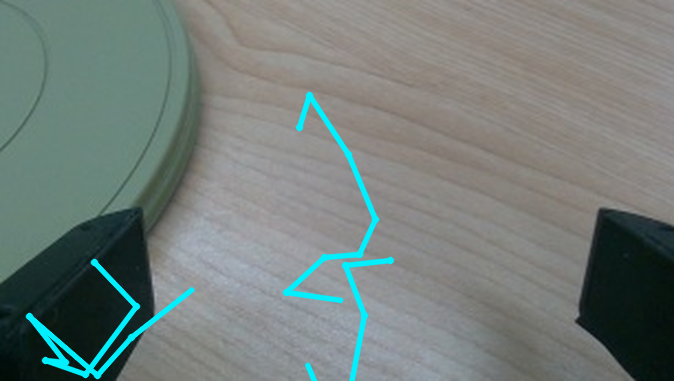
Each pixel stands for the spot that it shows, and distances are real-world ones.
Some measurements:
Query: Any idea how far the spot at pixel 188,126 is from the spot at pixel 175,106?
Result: Estimated: 0.3 inches.
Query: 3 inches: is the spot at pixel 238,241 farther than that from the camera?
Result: yes
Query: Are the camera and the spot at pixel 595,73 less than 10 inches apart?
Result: yes
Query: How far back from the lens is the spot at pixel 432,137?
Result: Estimated at 5.8 inches.
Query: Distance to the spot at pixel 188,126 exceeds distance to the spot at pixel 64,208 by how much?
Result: 0.8 inches, approximately.
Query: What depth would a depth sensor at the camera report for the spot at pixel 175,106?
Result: Estimated at 5.2 inches.
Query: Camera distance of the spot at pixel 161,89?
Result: I'd estimate 5.3 inches.
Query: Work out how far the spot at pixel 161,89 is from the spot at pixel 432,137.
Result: Looks like 3.2 inches.
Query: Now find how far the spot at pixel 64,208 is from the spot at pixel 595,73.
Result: Around 6.6 inches, point to point.
